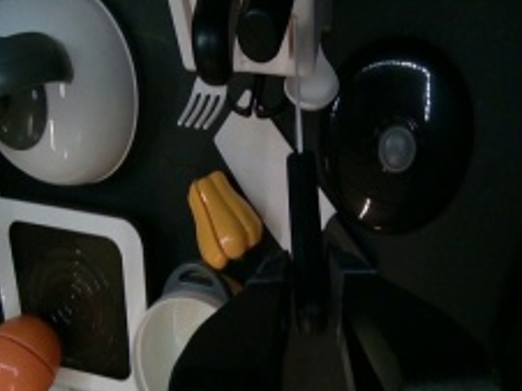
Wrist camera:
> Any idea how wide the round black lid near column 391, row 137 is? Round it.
approximately 11 cm
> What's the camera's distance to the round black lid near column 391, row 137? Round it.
approximately 25 cm
